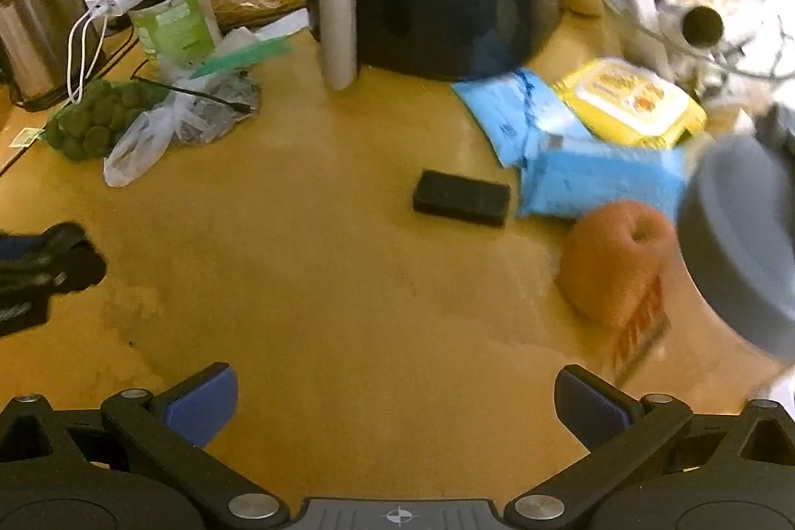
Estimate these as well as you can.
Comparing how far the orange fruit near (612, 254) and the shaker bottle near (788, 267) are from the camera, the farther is the orange fruit.
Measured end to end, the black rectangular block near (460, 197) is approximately 7.1 centimeters.
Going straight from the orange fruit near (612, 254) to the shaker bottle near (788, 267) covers 14.8 centimeters.
